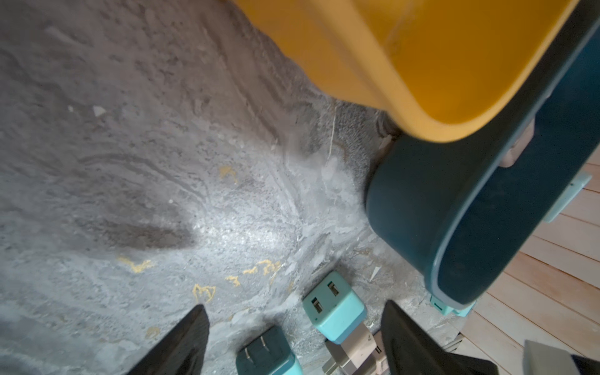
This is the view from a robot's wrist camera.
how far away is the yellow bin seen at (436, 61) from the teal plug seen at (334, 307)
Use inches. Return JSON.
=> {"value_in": 6.2}
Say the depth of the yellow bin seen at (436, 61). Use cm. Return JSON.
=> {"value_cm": 10.2}
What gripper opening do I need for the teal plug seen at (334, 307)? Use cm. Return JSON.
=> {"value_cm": 4.8}
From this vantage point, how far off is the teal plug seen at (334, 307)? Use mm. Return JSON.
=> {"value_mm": 161}
